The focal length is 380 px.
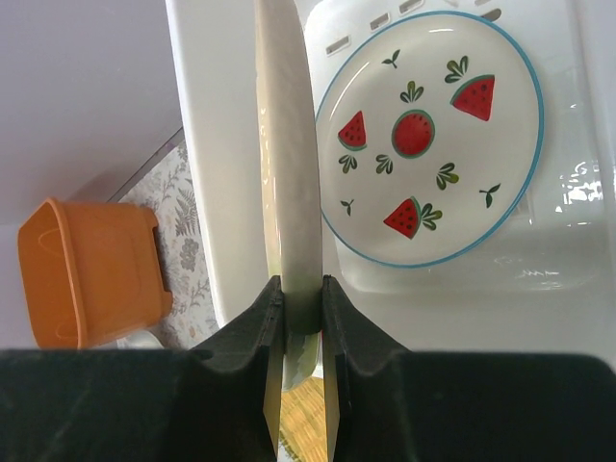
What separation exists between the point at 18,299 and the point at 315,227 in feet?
3.343

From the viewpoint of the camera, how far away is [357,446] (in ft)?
0.197

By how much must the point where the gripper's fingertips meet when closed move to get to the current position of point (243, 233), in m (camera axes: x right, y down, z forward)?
(-0.055, -0.021, 0.182)

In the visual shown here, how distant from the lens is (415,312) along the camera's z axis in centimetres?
36.3

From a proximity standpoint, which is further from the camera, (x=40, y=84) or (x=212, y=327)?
(x=212, y=327)

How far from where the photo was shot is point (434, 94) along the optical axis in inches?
11.95

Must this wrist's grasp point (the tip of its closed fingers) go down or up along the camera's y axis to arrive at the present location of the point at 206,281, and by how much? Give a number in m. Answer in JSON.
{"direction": "down", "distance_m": 0.058}

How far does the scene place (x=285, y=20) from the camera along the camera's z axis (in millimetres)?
111

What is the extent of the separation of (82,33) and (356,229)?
1.117 feet

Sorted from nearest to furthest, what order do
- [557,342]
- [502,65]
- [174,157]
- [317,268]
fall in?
[317,268]
[502,65]
[557,342]
[174,157]

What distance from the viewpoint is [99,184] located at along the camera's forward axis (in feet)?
2.562

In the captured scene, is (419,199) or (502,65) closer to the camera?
(502,65)

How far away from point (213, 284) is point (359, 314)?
0.759ft

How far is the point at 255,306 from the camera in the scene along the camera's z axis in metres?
0.109

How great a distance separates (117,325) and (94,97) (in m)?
0.370

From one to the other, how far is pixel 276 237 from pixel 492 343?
0.284 meters

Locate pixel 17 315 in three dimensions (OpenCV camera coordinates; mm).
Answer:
(-666, 183, 856)

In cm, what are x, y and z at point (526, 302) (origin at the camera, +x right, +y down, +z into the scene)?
(17.8, 5.5, 30.6)

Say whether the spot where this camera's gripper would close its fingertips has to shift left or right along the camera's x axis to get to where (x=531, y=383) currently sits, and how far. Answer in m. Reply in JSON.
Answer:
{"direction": "right", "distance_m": 0.021}

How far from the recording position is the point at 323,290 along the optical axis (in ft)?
0.410

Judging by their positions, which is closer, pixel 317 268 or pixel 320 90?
pixel 317 268

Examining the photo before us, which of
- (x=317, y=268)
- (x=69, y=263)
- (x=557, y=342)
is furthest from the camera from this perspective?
(x=69, y=263)

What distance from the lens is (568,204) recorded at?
0.256 m

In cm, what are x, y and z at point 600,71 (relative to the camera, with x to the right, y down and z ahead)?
(15.8, -8.9, 20.3)

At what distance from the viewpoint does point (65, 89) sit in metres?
0.455

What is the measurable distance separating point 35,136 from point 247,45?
38.0 centimetres

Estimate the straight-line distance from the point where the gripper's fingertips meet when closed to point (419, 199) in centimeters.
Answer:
19.5
